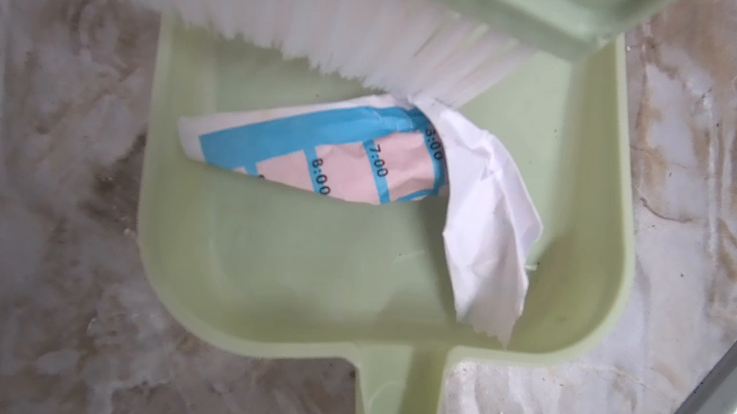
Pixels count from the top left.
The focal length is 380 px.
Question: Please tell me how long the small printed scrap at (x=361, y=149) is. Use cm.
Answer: 6.1 cm

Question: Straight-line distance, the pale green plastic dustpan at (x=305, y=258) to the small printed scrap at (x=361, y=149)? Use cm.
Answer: 3.3 cm

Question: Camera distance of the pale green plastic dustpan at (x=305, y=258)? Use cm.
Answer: 10.8 cm

